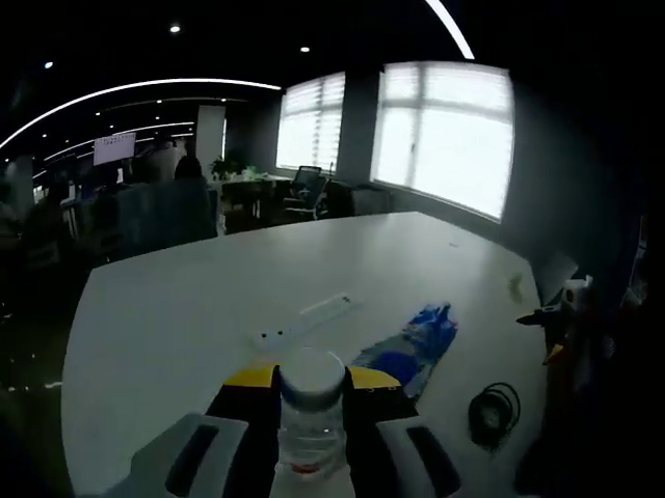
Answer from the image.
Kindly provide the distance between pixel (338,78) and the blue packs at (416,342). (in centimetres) The distance is about 370.7 centimetres.
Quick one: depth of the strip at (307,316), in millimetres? I'd say 461 millimetres.
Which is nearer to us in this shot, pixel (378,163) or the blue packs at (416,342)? The blue packs at (416,342) is nearer.
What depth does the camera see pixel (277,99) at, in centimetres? Looks like 356.5 centimetres.
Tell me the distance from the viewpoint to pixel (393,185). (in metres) Roughly 2.480 metres.
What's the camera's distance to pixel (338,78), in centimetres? 252.5 centimetres or so.
